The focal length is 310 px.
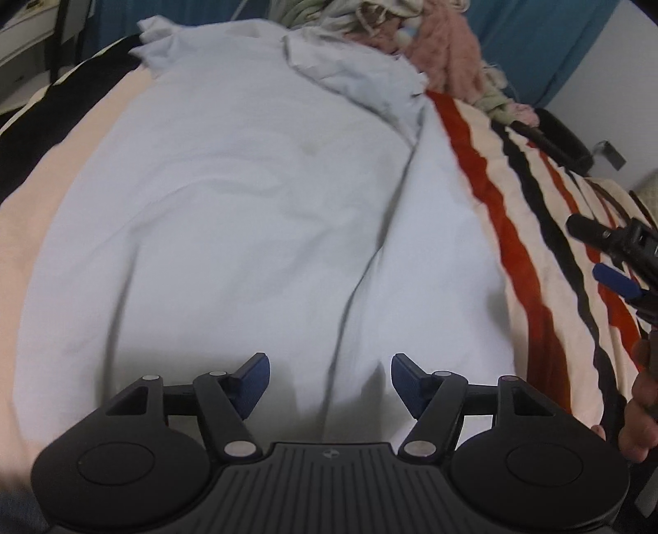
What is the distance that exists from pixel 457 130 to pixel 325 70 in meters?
0.281

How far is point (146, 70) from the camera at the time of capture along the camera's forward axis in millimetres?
296

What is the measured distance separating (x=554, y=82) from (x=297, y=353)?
242.1 cm

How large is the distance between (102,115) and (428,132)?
17.35 inches

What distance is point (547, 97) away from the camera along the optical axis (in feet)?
4.736

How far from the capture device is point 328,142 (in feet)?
1.051

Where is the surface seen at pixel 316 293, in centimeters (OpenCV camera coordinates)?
(-1.1, 0.4, 22.6)

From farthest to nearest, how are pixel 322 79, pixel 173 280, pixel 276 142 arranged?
pixel 322 79
pixel 276 142
pixel 173 280

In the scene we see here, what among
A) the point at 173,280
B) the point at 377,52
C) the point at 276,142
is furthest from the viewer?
the point at 377,52

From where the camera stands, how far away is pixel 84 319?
152 mm

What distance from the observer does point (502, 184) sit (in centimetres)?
49.3

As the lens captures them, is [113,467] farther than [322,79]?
No

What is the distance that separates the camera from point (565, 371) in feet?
0.961

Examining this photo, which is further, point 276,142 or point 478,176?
point 478,176

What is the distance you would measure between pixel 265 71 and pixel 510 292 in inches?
17.87

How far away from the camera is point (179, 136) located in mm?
254

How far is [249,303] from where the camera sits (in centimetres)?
20.7

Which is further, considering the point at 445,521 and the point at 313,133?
the point at 313,133

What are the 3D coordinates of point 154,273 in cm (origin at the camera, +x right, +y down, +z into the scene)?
(-12.2, -1.1, 18.7)

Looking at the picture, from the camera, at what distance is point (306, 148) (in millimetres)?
303

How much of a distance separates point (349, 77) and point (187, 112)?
278mm

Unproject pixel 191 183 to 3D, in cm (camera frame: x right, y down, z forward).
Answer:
(-11.8, -8.8, 22.9)

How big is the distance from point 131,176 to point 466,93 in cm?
126.9
